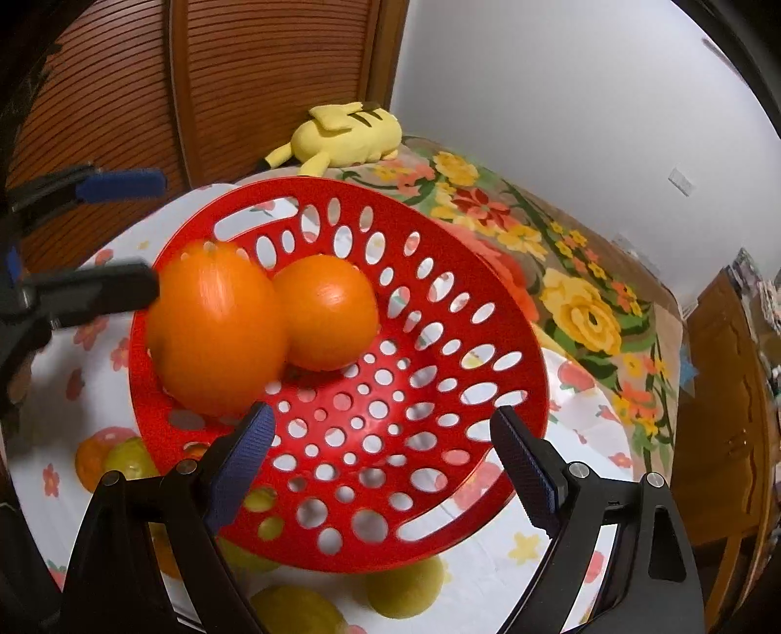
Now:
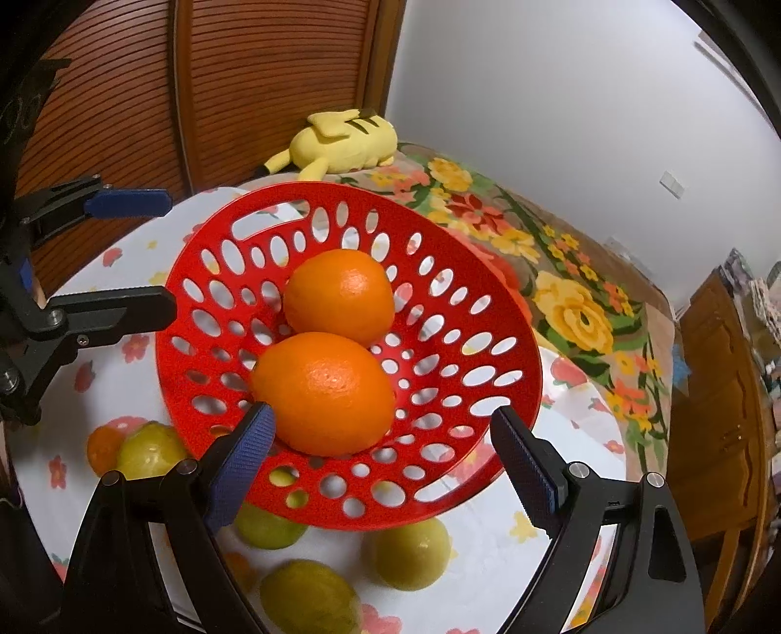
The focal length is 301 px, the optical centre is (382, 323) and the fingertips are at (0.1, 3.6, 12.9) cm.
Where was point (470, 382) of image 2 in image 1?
[470, 396]
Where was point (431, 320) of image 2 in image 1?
[429, 327]
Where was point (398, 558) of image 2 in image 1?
[389, 586]
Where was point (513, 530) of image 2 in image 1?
[513, 552]
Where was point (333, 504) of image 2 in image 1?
[310, 535]
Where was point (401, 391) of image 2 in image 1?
[395, 404]
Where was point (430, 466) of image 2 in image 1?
[419, 496]
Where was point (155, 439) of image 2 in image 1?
[137, 456]
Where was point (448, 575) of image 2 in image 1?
[442, 599]
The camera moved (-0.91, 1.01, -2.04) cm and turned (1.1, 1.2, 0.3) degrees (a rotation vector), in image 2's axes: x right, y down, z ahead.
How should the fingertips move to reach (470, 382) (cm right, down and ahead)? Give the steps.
In image 1: (470, 396)
Lens distortion: too large to triangulate
Depth by eye ≈ 21.3 cm
Right of the camera ≈ 6.5 cm
Down from the camera ≈ 4.4 cm
Offset = (right, down, depth) − fingertips = (6.5, 4.4, 21.3) − (0.1, 3.6, 12.9) = (6.4, 0.8, 8.4) cm
Between the fingers? no
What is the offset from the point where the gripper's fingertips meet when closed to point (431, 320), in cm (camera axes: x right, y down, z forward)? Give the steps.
In image 1: (429, 327)
Lens distortion: small
With the camera's turn undone = (429, 327) rotated by (-1.1, -1.2, -0.3) degrees = (423, 333)
Parallax in y = 333 − 320 = 13 px
Pixels from centre = 333 − 323 = 10 px
Depth = (focal length × move down − pixels from centre × move ahead) / parallax = (301 × 1.01 − 10 × (-2.04)) / 13 = (304.01 − (-20.4)) / 13 = 324.41 / 13 = 25.0 cm
Right of the camera = (x − centre x) × depth / focal length = (431 − 382) × 25.0 / 301 = 4.1 cm
Down from the camera = (y − centre y) × depth / focal length = (320 − 323) × 25.0 / 301 = -0.2 cm
Offset = (right, down, depth) − fingertips = (4.1, -0.2, 25.0) − (0.1, 3.6, 12.9) = (4.0, -3.8, 12.1) cm
Between the fingers? no
